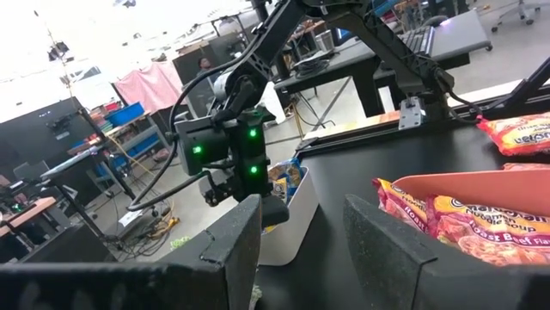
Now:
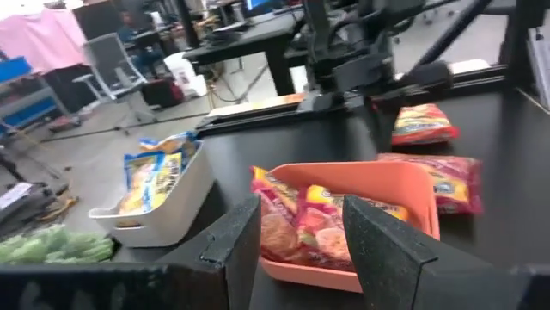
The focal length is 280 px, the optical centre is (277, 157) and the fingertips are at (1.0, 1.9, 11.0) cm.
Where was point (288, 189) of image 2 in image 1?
[415, 199]
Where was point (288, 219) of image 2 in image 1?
[421, 227]
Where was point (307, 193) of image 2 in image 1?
[435, 202]
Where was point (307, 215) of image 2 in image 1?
[443, 223]
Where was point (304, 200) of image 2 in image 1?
[434, 209]
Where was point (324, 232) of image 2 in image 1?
[465, 239]
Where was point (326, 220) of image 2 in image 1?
[464, 228]
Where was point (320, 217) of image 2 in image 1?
[458, 225]
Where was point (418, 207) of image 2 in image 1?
out of view
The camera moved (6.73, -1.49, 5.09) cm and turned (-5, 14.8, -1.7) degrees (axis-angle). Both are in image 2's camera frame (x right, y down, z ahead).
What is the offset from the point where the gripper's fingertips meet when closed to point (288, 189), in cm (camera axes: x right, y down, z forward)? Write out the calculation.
Same point in image 1: (415, 199)
Lens distortion: small
Without the rotation = (415, 199) rotated by (5, -14.8, 1.7) degrees = (332, 174)
Disparity in x = 332 − 288 = 44 px
Pixels from centre = 332 − 277 = 55 px
Depth = (focal length × move right − pixels from centre × move ahead) / disparity = (280 × 6.73 − 55 × 5.09) / 44 = (1884.4 − 279.95) / 44 = 1604.45 / 44 = 36.5 cm
Right of the camera = (x − centre x) × depth / focal length = (288 − 277) × 36.5 / 280 = 1.4 cm
Down from the camera = (y − centre y) × depth / focal length = (189 − 157) × 36.5 / 280 = 4.2 cm
Offset = (right, down, depth) − fingertips = (1.4, 4.2, 36.5) − (1.0, 1.9, 11.0) = (0.4, 2.3, 25.5) cm
Between the fingers? no
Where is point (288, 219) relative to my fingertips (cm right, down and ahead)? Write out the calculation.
Same point in image 1: (421, 227)
Lens distortion: small
Without the rotation = (421, 227) rotated by (5, -14.8, 1.7) degrees = (336, 199)
Disparity in x = 336 − 288 = 48 px
Pixels from centre = 336 − 277 = 59 px
Depth = (focal length × move right − pixels from centre × move ahead) / disparity = (280 × 6.73 − 59 × 5.09) / 48 = (1884.4 − 300.31) / 48 = 1584.09 / 48 = 33.0 cm
Right of the camera = (x − centre x) × depth / focal length = (288 − 277) × 33.0 / 280 = 1.3 cm
Down from the camera = (y − centre y) × depth / focal length = (219 − 157) × 33.0 / 280 = 7.3 cm
Offset = (right, down, depth) − fingertips = (1.3, 7.3, 33.0) − (1.0, 1.9, 11.0) = (0.3, 5.4, 22.0) cm
Between the fingers? no
